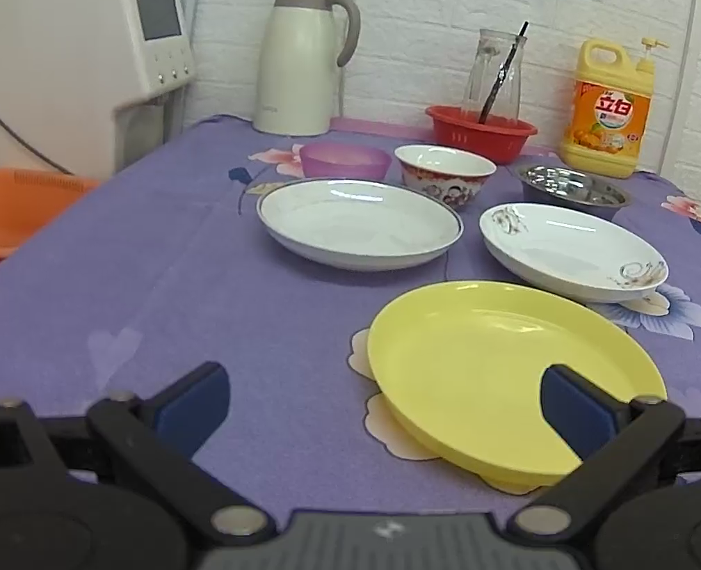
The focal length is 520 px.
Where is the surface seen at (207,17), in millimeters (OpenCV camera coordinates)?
(-269, -476, 825)

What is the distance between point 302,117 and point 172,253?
45.7 centimetres

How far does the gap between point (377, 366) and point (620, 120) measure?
0.725m

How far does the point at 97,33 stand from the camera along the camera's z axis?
2.053 ft

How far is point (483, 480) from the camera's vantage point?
226mm

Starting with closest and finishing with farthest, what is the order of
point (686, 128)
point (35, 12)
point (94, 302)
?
point (94, 302) < point (35, 12) < point (686, 128)

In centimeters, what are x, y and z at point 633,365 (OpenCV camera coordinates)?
(17.9, 5.5, 29.4)

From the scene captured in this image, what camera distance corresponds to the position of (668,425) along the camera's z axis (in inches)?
3.09

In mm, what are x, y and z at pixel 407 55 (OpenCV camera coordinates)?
(96, -401, 844)

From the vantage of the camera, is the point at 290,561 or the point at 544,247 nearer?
the point at 290,561

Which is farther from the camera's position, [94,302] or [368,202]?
[368,202]

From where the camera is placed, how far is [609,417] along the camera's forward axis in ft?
0.329

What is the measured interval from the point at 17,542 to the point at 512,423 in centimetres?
25.0

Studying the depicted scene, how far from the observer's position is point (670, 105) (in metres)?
0.838

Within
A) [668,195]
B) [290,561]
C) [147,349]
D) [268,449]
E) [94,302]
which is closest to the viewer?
[290,561]

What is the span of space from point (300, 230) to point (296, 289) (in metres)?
0.086

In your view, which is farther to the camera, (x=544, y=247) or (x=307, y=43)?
(x=307, y=43)

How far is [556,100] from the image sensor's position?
33.87 inches

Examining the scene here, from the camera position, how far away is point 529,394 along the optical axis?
28.3cm

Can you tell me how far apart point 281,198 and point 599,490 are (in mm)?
422

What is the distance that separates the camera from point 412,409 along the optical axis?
26.5cm

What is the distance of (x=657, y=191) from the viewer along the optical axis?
0.756 metres

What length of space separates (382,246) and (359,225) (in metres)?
0.041
